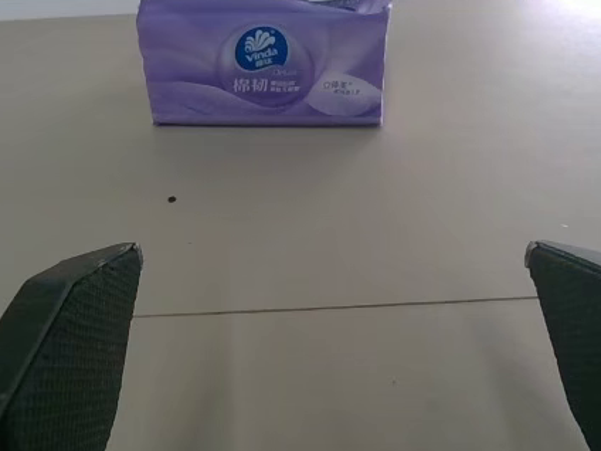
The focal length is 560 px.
1. Is the surface at column 486, row 156 nearer the camera than the surface at column 349, row 284, or is it the reverse?
The surface at column 349, row 284
2. Figure out the depth difference between the surface at column 372, row 169 and the closer surface at column 112, row 316
Give it in centimetres.
17.2 cm
3. Give an estimate of the distance between the surface at column 349, row 284 and the tissue box at column 262, row 56. Give it in centimetres.
13.1 cm
4. How far does the tissue box at column 262, row 56 lie from the point of view of this shot (centimetres)?
26.1 cm
5. The surface at column 382, row 74 — depth (centimetres)?
26.8 cm
6. Guess how far the surface at column 323, row 411 is from the lens. Give it in centimetres.
14.1 cm
